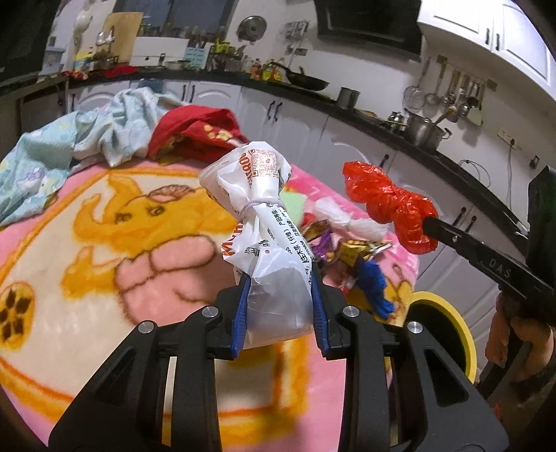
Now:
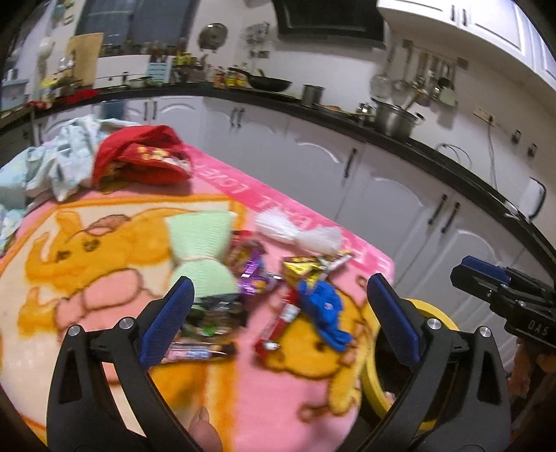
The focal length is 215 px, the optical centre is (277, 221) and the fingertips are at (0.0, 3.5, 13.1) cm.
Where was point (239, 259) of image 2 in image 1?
[307, 234]
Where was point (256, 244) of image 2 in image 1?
[324, 224]
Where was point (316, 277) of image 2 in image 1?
[367, 257]
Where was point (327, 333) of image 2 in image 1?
[376, 302]
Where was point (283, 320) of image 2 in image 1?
[346, 287]
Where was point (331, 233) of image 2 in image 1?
[377, 224]
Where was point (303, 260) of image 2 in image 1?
[355, 243]
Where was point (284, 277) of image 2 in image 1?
[341, 255]
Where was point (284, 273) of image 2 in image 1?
[341, 252]
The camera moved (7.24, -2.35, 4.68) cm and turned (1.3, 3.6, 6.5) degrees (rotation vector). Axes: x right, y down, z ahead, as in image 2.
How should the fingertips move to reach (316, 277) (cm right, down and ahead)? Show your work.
In image 1: (367, 257)
Lens distortion: too large to triangulate
Estimated depth ≈ 25.9 cm
Right of the camera ≈ 4.8 cm
Down from the camera ≈ 7.1 cm
Offset = (right, down, depth) - fingertips = (4.8, 7.1, 25.9) - (0.0, 3.5, 13.1) = (4.8, 3.6, 12.8) cm
Would the fingertips close on that exact spot? no
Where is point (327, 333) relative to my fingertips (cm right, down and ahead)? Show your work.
In image 1: (376, 302)
Lens distortion: too large to triangulate
Estimated depth ≈ 20.8 cm
Right of the camera ≈ 5.5 cm
Down from the camera ≈ 12.3 cm
Offset = (right, down, depth) - fingertips = (5.5, 12.3, 20.8) - (0.0, 3.5, 13.1) = (5.5, 8.8, 7.7) cm
Would the fingertips close on that exact spot? no
